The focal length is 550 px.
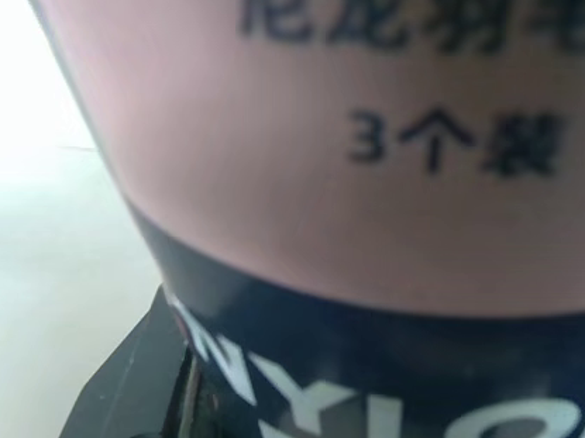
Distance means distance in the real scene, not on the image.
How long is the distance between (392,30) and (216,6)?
0.038ft

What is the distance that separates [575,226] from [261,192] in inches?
0.94

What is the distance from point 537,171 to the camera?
0.121 ft

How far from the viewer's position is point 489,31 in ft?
0.107

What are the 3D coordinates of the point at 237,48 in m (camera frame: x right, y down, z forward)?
(-0.004, -0.012, 0.038)

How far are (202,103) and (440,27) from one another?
0.018 m

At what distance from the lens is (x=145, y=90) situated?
0.044m

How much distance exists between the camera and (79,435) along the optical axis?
0.190 ft

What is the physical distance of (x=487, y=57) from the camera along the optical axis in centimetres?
3.3

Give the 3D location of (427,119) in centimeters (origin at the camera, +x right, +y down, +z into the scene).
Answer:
(0.9, -0.7, 3.6)

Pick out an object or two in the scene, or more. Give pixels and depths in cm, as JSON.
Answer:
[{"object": "tube", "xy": [440, 158], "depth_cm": 3.7}]

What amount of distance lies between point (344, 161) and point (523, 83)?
1.3 cm

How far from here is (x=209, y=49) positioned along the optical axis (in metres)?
0.038

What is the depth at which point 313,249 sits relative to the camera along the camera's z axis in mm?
45

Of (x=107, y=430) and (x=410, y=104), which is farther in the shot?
(x=107, y=430)

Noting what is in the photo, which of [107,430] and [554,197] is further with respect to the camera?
[107,430]

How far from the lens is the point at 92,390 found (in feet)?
0.202
